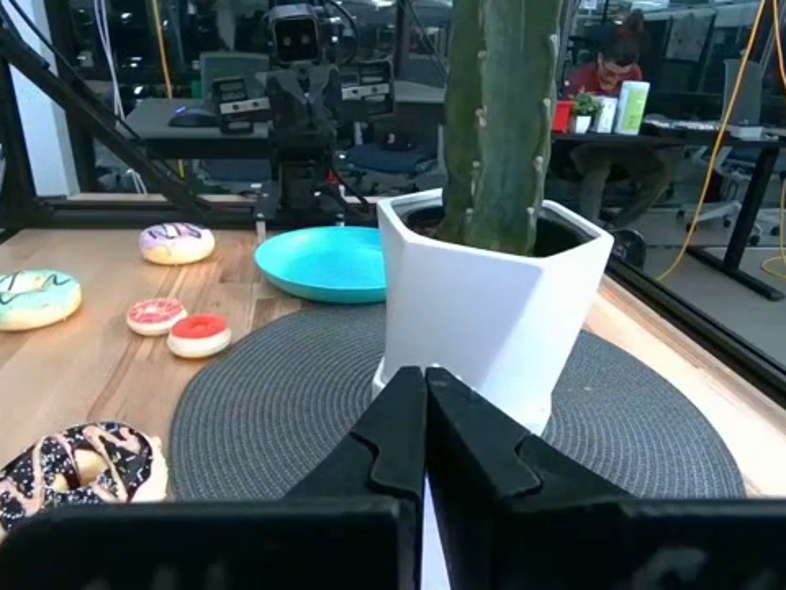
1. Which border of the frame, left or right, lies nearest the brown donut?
Left
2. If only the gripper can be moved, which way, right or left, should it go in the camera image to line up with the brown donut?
Left
